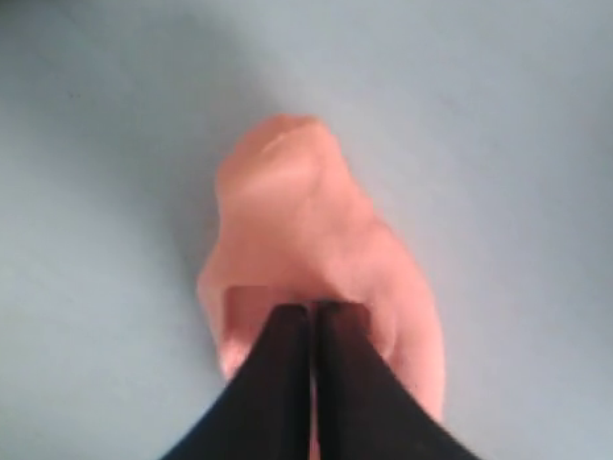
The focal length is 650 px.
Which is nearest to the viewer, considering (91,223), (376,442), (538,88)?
(376,442)

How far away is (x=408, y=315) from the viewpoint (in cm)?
12.6

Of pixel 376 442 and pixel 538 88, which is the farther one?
pixel 538 88

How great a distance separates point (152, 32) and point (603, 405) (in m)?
0.12

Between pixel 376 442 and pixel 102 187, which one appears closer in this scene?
pixel 376 442

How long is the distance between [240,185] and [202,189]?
0.069ft

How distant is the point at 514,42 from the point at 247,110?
0.05 meters

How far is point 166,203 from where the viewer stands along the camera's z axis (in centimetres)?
13.8

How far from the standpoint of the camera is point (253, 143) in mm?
121

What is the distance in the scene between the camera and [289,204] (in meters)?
0.12

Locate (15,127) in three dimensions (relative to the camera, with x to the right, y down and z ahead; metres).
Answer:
(-0.062, -0.022, 0.138)

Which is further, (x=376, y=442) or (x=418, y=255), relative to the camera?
(x=418, y=255)

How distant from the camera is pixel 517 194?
128 millimetres

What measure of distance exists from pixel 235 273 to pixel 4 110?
0.06 m

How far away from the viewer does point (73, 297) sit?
0.484 feet

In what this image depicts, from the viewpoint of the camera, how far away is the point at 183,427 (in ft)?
0.50

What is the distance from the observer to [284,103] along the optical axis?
0.13m

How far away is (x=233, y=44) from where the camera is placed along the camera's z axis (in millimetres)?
126

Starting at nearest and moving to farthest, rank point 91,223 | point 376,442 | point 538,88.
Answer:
point 376,442, point 538,88, point 91,223

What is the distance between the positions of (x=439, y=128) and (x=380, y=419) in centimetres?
6.5

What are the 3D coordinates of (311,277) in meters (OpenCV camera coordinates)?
(0.001, 0.008, 0.117)

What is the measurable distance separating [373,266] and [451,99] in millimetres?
36

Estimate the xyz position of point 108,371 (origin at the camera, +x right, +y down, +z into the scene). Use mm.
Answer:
(-45, 32, 152)
